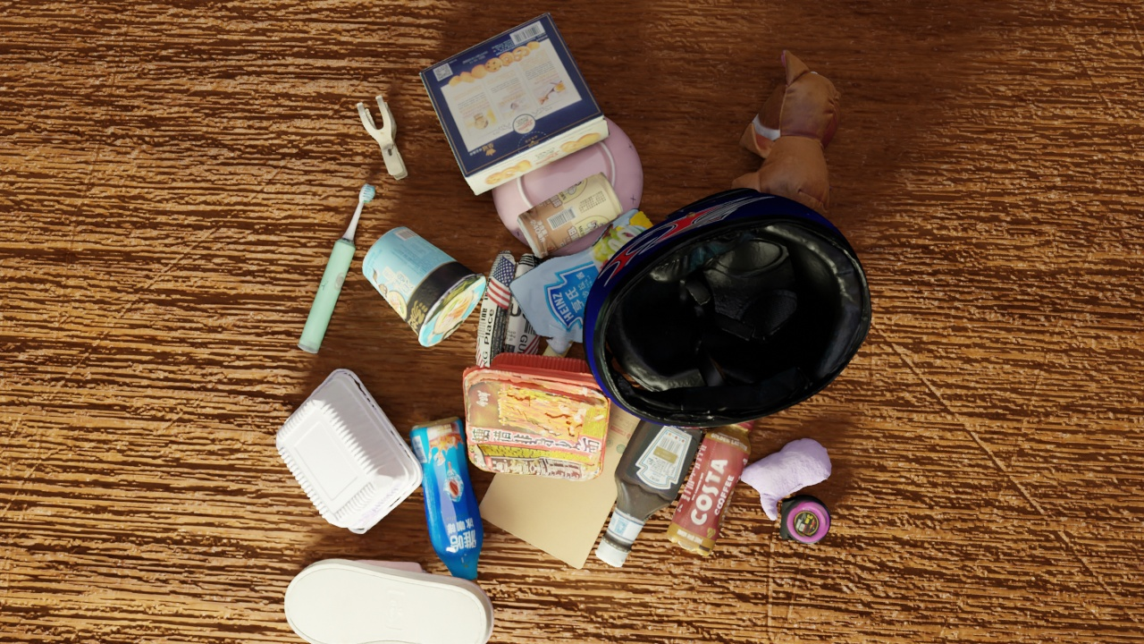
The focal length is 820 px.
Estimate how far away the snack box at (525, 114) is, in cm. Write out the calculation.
Edge pixels: (442, 130), (580, 70)
Physical size: about 18.3 cm
Size in the image = sqrt((580 - 442)^2 + (130 - 70)^2) = 150 px
Distance from the camera = focal length * physical size / size in the image = 820 * 18.3 / 150 = 100.0 cm
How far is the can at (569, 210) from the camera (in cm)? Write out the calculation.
Edge pixels: (525, 239), (614, 191)
Physical size: about 11.9 cm
Size in the image = sqrt((614 - 525)^2 + (239 - 191)^2) = 101 px
Distance from the camera = focal length * physical size / size in the image = 820 * 11.9 / 101 = 96.6 cm
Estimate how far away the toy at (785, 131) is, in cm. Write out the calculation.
Edge pixels: (793, 54), (755, 189)
Physical size: about 16.9 cm
Size in the image = sqrt((793 - 755)^2 + (189 - 54)^2) = 140 px
Distance from the camera = focal length * physical size / size in the image = 820 * 16.9 / 140 = 99.0 cm
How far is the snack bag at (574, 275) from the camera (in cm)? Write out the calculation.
Edge pixels: (521, 309), (652, 224)
Physical size: about 18.8 cm
Size in the image = sqrt((652 - 521)^2 + (309 - 224)^2) = 156 px
Distance from the camera = focal length * physical size / size in the image = 820 * 18.8 / 156 = 98.8 cm
